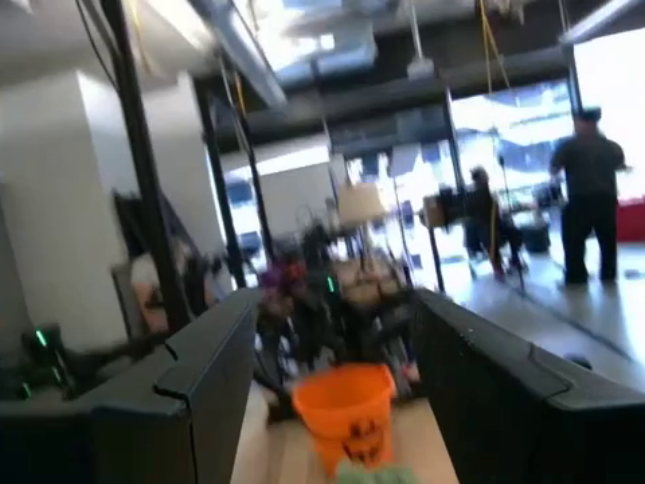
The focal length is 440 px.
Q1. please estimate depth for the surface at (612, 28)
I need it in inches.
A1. 176.3 in, roughly.

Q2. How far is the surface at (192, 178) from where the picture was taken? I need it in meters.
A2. Around 4.068 m.

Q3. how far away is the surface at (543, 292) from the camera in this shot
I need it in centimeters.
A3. Approximately 374.2 cm.

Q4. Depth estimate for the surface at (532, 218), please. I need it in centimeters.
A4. About 460.7 cm.

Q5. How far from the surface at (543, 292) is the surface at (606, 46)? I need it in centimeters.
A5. Approximately 270.5 cm.

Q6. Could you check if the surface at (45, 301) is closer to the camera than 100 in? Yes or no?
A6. No.

